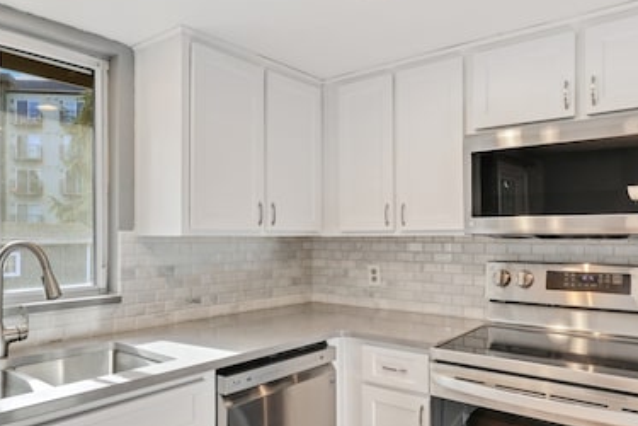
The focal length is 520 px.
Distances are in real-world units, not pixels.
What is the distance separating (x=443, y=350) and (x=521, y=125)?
96 cm

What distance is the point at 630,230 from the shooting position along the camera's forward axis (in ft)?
6.17

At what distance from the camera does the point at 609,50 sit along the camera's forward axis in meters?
2.01

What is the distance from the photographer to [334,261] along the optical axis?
313cm

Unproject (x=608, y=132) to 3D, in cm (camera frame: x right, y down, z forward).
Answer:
(102, -28, 195)

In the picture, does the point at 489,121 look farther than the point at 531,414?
Yes

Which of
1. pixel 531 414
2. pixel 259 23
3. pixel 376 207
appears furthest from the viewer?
pixel 376 207

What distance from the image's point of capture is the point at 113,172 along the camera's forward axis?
7.34 ft

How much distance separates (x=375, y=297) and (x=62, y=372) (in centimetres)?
167

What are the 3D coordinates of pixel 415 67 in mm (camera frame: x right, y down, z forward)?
(440, -672, 2475)

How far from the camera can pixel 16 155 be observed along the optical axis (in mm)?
1960

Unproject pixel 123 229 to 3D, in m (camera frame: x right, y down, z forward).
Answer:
(-0.87, 0.07, 2.22)

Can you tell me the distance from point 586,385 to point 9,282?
6.80 feet

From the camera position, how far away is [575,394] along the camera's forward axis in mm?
1666

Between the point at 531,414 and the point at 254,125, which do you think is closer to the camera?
the point at 531,414

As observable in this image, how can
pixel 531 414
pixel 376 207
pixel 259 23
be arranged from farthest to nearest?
pixel 376 207, pixel 259 23, pixel 531 414

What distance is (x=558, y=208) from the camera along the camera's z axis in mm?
2024

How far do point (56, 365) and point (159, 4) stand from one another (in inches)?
54.3

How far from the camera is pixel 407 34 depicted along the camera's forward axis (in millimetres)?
2207

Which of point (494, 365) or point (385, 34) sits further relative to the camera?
point (385, 34)

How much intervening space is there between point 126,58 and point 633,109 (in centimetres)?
202

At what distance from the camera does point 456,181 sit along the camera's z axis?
234cm

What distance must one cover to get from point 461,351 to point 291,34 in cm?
142
